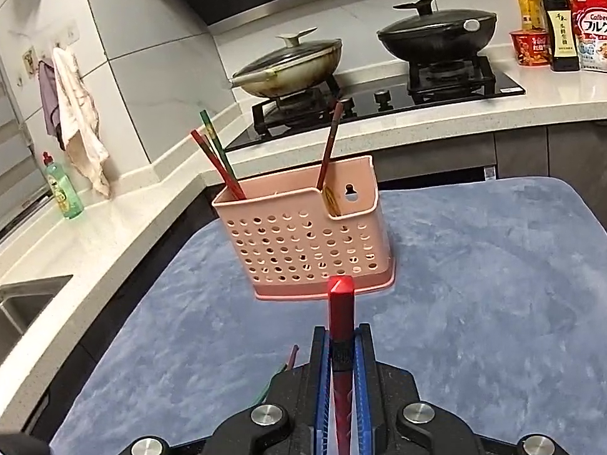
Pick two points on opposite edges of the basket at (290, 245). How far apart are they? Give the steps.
True size ≈ 16.1 cm
Opposite edges: (290, 170), (316, 298)
Apparent size = √((316 - 290)² + (298 - 170)²) = 131 px
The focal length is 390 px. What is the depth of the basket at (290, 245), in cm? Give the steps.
Distance from the camera = focal length · true size / apparent size = 390 · 16.1 / 131 = 47.9 cm
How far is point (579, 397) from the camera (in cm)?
27.0
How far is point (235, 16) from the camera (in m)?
1.122
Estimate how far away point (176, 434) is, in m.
0.345
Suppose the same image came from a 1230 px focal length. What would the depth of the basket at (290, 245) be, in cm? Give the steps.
Distance from the camera = focal length · true size / apparent size = 1230 · 16.1 / 131 = 151.2 cm
